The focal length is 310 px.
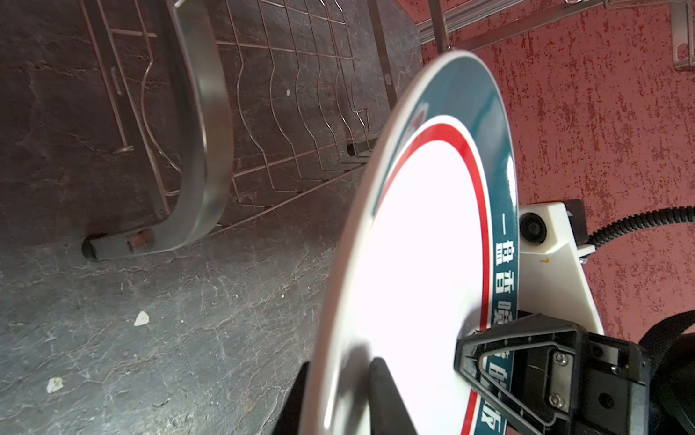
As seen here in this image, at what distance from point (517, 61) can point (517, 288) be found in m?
0.641

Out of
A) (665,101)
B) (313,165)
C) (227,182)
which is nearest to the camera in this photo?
(227,182)

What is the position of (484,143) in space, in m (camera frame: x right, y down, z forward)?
(0.073, -0.037, 0.166)

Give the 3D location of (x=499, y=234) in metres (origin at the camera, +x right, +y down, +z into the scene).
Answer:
(0.096, 0.010, 0.203)

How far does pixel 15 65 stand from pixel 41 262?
0.333 feet

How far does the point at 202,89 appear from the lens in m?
0.092

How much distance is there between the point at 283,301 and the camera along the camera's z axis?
1.027 feet

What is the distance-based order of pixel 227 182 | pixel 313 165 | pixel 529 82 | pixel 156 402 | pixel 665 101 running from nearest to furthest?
pixel 227 182, pixel 156 402, pixel 313 165, pixel 665 101, pixel 529 82

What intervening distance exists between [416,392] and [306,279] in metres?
0.215

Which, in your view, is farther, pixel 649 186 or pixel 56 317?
pixel 649 186

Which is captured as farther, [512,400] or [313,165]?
[313,165]

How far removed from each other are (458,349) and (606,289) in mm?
608

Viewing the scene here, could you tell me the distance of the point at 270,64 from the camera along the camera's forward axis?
0.321 m

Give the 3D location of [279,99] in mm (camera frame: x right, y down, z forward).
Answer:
(-73, -119, 329)

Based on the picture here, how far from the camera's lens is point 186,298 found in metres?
0.235

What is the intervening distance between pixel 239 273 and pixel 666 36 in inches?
31.04

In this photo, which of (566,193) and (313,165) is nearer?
(313,165)

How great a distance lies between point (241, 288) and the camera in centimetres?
27.5

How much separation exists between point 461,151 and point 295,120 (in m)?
0.236

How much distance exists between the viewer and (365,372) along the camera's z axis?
95 millimetres

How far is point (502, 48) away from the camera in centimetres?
69.0

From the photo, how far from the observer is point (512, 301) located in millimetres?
214

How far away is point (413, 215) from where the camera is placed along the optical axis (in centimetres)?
12.7
